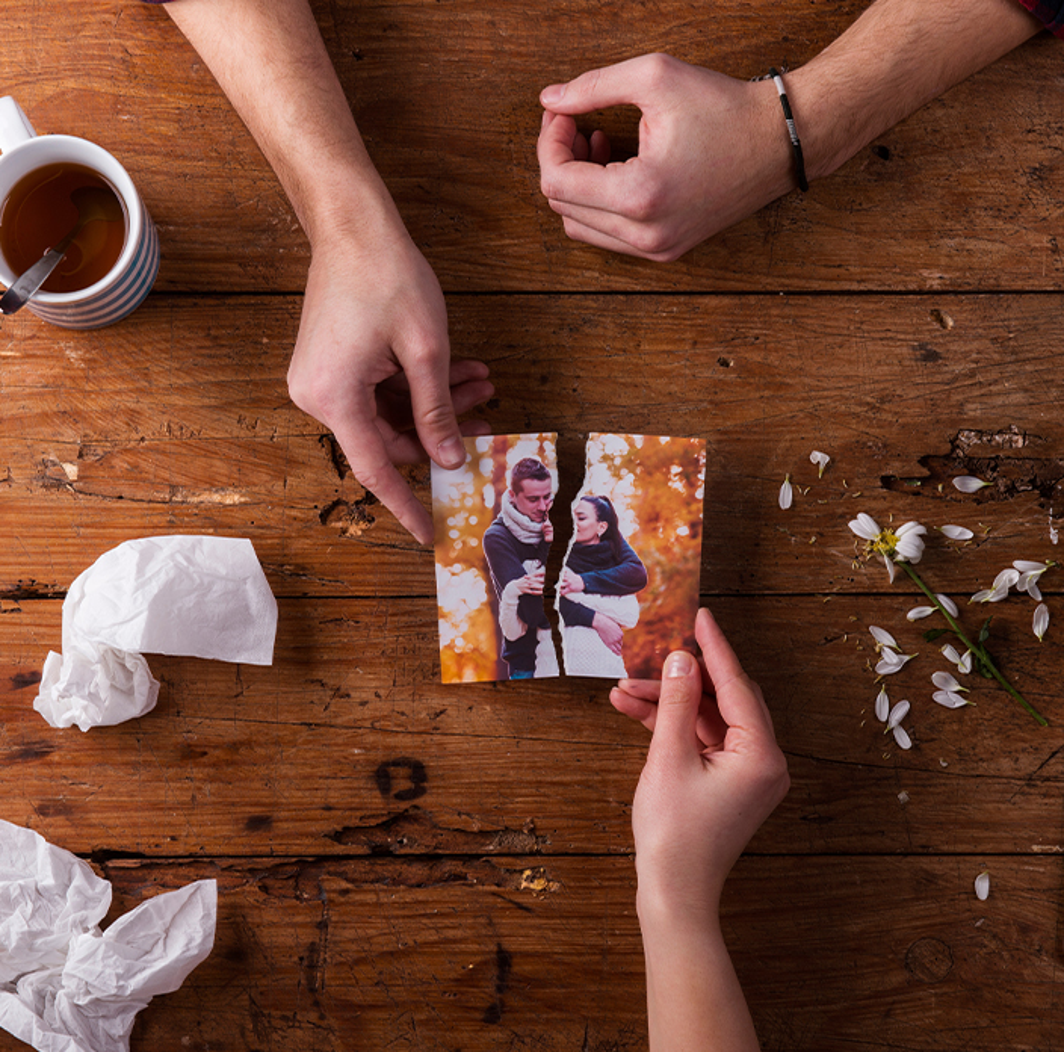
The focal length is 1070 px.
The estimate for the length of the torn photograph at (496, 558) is 13.3 cm.
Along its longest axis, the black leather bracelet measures 6.8 cm.
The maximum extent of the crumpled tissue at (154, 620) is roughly 14.3 cm.
